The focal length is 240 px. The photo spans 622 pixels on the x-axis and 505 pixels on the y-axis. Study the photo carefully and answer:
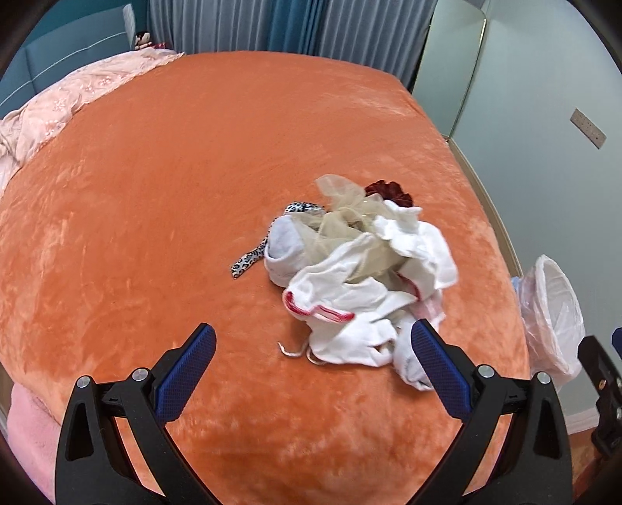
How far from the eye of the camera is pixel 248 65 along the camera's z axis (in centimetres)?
79.1

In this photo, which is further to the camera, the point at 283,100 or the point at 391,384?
the point at 283,100

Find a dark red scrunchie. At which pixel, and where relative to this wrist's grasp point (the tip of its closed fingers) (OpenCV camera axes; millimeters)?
[390,192], offset (116, -124, 203)

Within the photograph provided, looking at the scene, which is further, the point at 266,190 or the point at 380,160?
the point at 380,160

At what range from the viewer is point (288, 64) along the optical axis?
33.19 inches

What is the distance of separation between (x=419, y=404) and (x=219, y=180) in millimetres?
379

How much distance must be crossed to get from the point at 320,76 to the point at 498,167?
125.9 cm

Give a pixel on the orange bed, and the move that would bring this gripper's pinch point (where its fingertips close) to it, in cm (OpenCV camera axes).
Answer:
(175, 194), offset (-19.7, -11.9, 16.7)

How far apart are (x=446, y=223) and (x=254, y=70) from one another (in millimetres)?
891

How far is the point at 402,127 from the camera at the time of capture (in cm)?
54.5

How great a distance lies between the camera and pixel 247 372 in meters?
0.187

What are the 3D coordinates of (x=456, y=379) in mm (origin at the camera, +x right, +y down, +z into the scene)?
(51, 45, 65)

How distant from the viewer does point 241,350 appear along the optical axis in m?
0.198

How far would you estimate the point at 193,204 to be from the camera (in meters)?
0.291

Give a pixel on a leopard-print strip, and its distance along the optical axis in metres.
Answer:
(248, 260), 0.250 metres

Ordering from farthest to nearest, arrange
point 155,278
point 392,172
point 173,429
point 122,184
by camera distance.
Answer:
point 392,172, point 122,184, point 155,278, point 173,429

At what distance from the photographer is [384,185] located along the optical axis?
34.2 centimetres

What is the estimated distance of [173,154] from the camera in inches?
13.87

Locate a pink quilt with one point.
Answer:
[58, 104]

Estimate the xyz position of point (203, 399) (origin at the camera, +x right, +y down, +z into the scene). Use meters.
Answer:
(-0.094, 0.128, 0.164)

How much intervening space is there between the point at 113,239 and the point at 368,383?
13.74 inches
